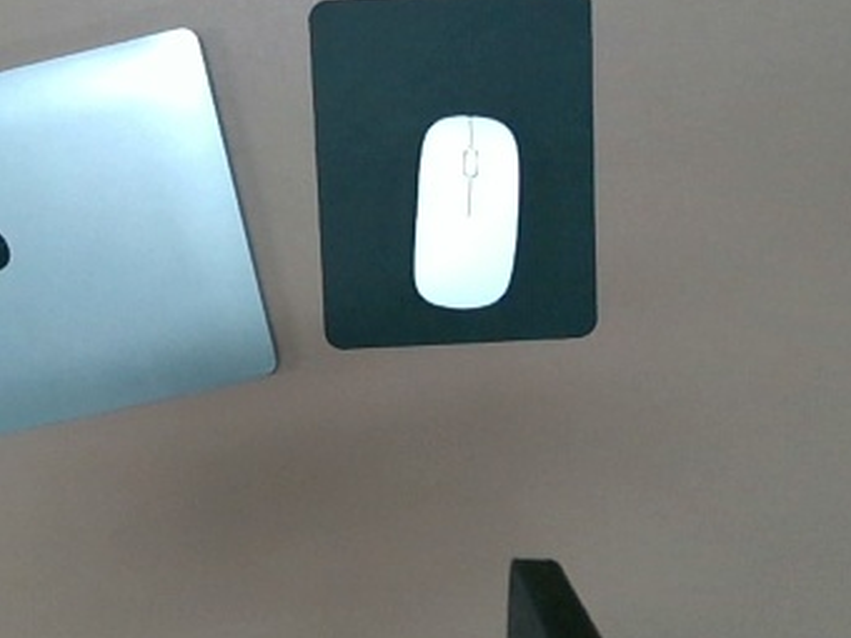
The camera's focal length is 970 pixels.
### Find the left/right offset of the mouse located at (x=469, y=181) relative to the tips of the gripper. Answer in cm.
right by 11.7 centimeters

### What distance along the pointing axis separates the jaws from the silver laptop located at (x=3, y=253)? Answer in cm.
41.0 centimeters

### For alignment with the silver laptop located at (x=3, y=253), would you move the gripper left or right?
left

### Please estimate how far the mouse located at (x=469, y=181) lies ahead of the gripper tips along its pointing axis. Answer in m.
0.410 meters

